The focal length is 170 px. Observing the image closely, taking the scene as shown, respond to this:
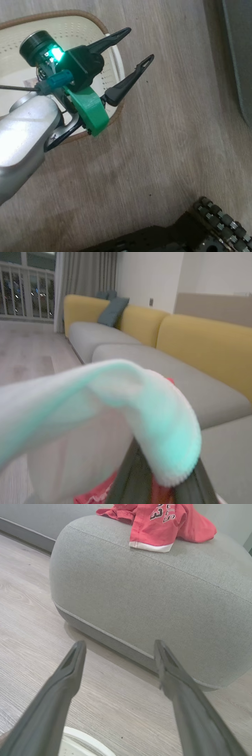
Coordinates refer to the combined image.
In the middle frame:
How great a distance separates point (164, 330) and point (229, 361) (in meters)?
0.773

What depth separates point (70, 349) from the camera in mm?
2614

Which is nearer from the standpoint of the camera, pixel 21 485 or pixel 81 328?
pixel 21 485

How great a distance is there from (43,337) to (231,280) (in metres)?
2.799

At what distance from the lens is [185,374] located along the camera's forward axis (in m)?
0.964

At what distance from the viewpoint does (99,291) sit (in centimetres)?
361.7

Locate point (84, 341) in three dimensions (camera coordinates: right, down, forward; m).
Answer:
(-0.394, -0.357, 1.807)

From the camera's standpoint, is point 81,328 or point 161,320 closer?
point 161,320

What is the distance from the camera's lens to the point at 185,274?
1.972 m

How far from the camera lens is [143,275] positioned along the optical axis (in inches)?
105.49

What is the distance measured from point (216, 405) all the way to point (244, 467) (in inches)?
13.03

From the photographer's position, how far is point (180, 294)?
1867 millimetres

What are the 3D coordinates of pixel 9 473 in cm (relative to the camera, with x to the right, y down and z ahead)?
(-46.5, 38.6, 78.8)

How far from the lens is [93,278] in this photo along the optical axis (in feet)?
11.643

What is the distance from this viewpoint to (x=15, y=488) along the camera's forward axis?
0.734 m

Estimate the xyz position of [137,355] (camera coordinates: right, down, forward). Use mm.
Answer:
(80, -157, 1236)

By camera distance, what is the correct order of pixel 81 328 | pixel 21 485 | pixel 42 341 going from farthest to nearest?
pixel 42 341 → pixel 81 328 → pixel 21 485

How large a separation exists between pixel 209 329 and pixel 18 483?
1327mm

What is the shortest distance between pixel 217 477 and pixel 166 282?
234.9 cm

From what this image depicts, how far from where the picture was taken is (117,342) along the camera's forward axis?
1634mm

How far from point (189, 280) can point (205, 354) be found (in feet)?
4.367

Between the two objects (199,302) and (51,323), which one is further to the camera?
(51,323)

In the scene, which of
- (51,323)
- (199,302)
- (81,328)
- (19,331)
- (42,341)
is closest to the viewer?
(199,302)
